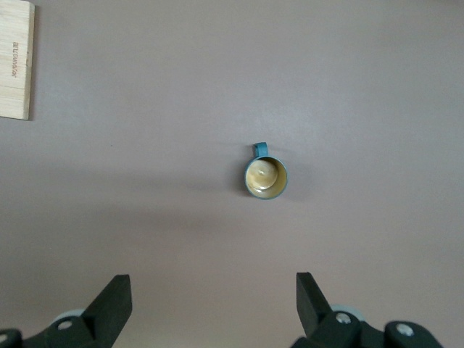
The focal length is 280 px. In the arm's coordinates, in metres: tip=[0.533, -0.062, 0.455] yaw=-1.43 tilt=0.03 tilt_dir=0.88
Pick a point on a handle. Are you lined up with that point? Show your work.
Handle: pixel (259, 146)
Going straight down, the gripper lands at: (231, 183)
Offset right in the picture ≈ 0.060 m
Offset up in the picture ≈ 0.079 m
Picture right, in the arm's axes = (cos(yaw), sin(yaw)) = (cos(-1.43), sin(-1.43)) = (0.140, -0.990)
Picture up, in the arm's axes = (-sin(yaw), cos(yaw)) = (0.990, 0.140)
Move = offset right * picture right + offset up * picture up = 0.060 * (0.140, -0.990) + 0.079 * (0.990, 0.140) = (0.087, -0.048) m
New position = tip + move = (0.533, -0.062) + (0.087, -0.048) = (0.620, -0.110) m
Distance to move = sqrt(0.087^2 + (-0.048)^2) = 0.099 m
Lined up (within 0.02 m)? 0.099 >= 0.02, so no
